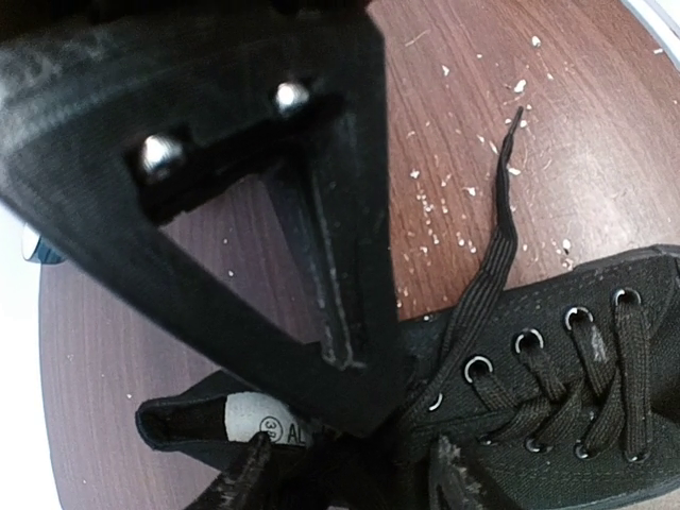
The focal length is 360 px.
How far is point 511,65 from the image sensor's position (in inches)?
5.97

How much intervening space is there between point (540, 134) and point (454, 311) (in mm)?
99

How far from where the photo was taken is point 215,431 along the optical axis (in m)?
0.155

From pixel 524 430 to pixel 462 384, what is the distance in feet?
0.077

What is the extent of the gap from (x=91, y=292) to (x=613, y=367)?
399 millimetres

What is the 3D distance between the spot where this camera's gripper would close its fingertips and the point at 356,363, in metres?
0.040

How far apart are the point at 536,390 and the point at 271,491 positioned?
76 millimetres

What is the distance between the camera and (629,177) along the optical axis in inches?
4.72

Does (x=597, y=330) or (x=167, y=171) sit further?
(x=597, y=330)

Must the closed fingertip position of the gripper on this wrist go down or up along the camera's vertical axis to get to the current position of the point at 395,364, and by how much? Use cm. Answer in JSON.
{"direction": "up", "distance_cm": 3.2}

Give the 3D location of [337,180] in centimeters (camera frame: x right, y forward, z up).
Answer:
(-0.2, 6.3, 1.5)

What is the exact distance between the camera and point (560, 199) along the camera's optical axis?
0.134 meters

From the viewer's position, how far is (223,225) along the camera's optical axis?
8.57 inches

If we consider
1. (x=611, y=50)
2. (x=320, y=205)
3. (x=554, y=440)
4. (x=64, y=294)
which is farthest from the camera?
(x=64, y=294)

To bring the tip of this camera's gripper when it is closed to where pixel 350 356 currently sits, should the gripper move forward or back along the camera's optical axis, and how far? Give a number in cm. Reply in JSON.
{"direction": "back", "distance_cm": 2.1}

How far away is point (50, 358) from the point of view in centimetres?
34.6

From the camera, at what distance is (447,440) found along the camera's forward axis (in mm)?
86

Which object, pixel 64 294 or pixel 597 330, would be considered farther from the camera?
pixel 64 294

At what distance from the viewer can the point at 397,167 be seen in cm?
17.1

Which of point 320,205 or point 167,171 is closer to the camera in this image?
point 167,171

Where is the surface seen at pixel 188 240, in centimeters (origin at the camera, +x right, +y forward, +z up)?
(-11.2, 23.2, 1.8)

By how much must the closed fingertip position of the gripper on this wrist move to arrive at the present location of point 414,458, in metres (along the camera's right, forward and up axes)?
(0.018, 0.001, -0.004)

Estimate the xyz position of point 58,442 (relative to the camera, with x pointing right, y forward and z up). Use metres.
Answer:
(-0.372, 0.316, -0.226)

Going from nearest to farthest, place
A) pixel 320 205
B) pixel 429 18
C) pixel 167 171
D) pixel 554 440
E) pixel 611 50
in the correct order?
pixel 167 171 < pixel 320 205 < pixel 554 440 < pixel 611 50 < pixel 429 18

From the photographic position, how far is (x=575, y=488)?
0.274ft
